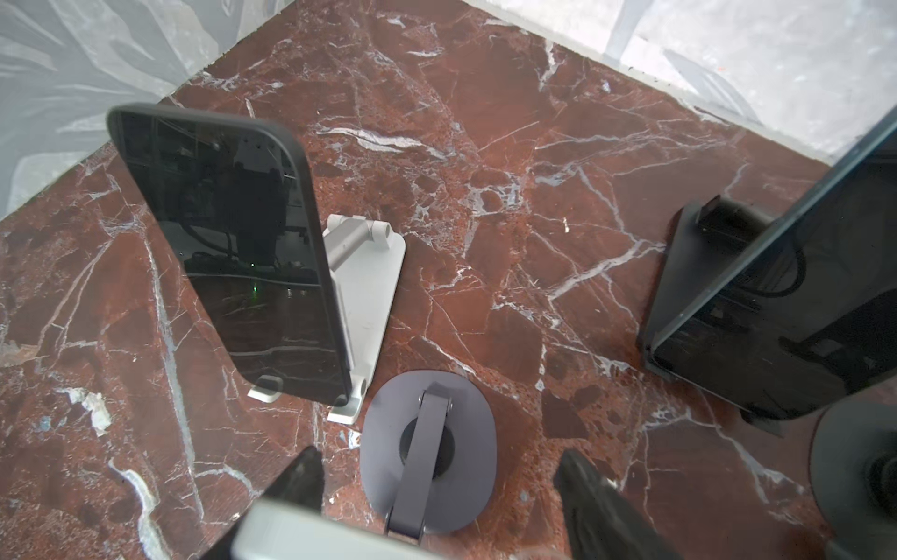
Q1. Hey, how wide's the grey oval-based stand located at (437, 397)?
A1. approx. 8.3 cm

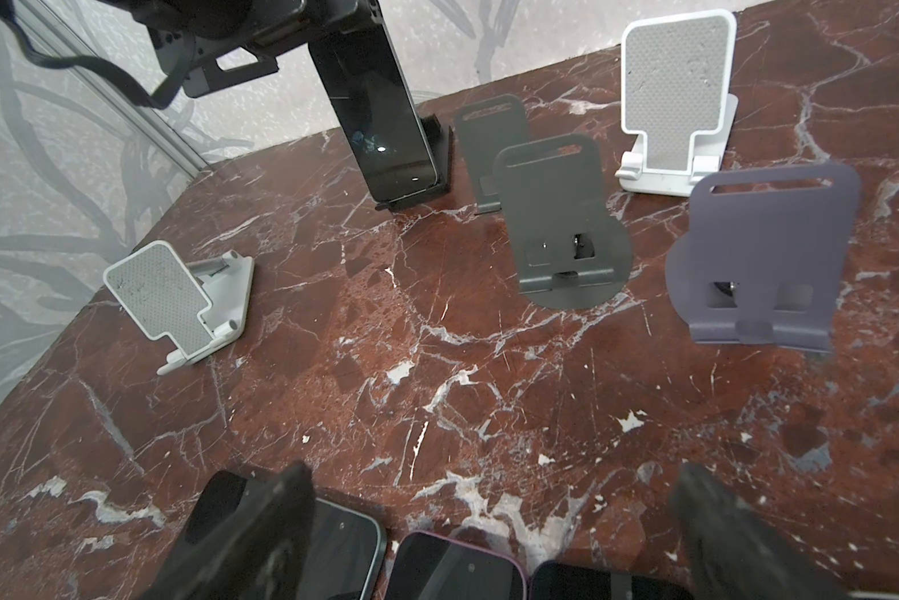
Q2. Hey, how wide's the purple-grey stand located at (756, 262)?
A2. approx. 9.8 cm

